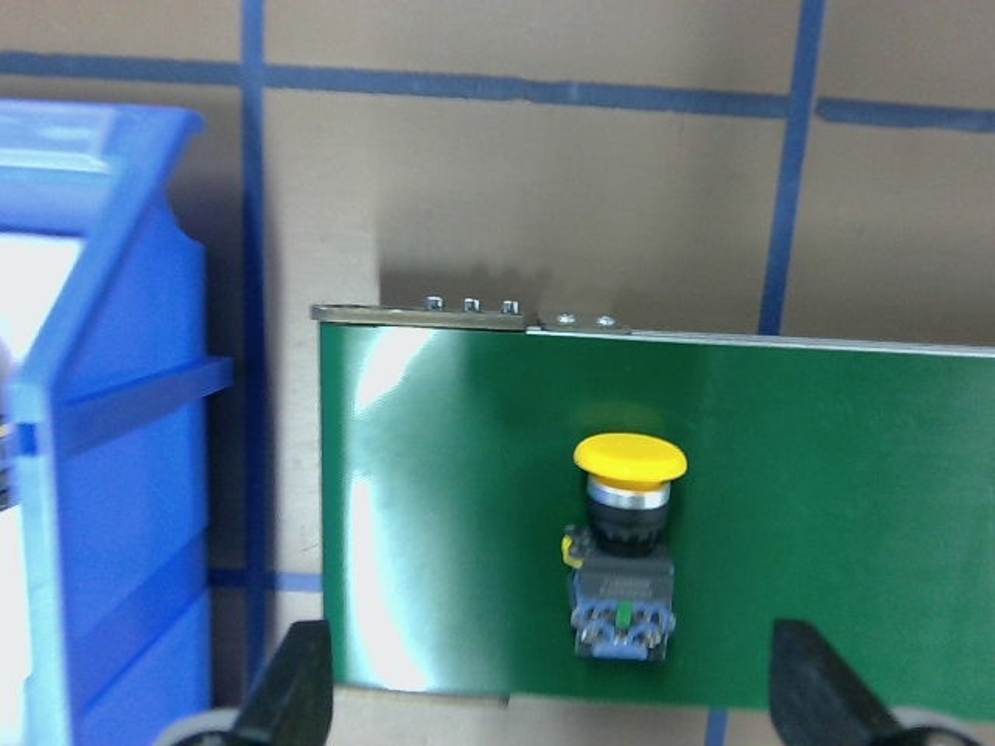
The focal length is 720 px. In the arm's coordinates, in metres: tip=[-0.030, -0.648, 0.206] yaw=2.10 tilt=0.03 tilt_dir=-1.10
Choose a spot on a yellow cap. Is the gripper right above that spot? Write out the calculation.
Yellow cap: pixel (633, 462)
Spot straight below the gripper: (545, 489)
Error right in the picture ≈ 0.032 m
Error up in the picture ≈ 0.014 m
Picture right, in the arm's axes = (cos(yaw), sin(yaw)) = (cos(2.10), sin(2.10)) = (-0.505, 0.863)
Picture up, in the arm's axes = (-sin(yaw), cos(yaw)) = (-0.863, -0.505)
Move = error right · picture right + error up · picture up = 0.032 · (-0.505, 0.863) + 0.014 · (-0.863, -0.505) = (-0.028, 0.021) m
Target = tip + move = (-0.030, -0.648) + (-0.028, 0.021) = (-0.058, -0.627) m
Distance to move = √((-0.028)² + 0.021²) = 0.035 m
Lined up (within 0.02 m)? 0.035 ≥ 0.02, so no
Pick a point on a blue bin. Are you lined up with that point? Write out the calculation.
Blue bin: pixel (109, 387)
Spot straight below the gripper: (545, 489)
Error right in the picture ≈ -0.150 m
Error up in the picture ≈ 0.046 m
Picture right, in the arm's axes = (cos(yaw), sin(yaw)) = (cos(2.10), sin(2.10)) = (-0.505, 0.863)
Picture up, in the arm's axes = (-sin(yaw), cos(yaw)) = (-0.863, -0.505)
Move = error right · picture right + error up · picture up = -0.150 · (-0.505, 0.863) + 0.046 · (-0.863, -0.505) = (0.036, -0.153) m
Target = tip + move = (-0.030, -0.648) + (0.036, -0.153) = (0.006, -0.801) m
Distance to move = √(0.036² + (-0.153)²) = 0.157 m
Lined up (within 0.02 m)? 0.157 ≥ 0.02, so no
